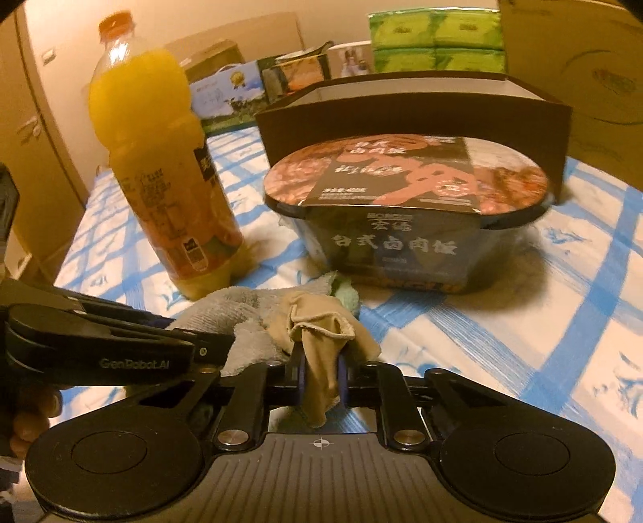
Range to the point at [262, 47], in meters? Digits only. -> 1.392
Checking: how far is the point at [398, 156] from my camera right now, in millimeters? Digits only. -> 200
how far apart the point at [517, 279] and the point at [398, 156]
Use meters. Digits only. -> 0.133
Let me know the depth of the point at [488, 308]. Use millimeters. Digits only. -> 190
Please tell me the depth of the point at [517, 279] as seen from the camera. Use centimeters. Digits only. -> 20.1
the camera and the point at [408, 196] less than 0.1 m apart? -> no
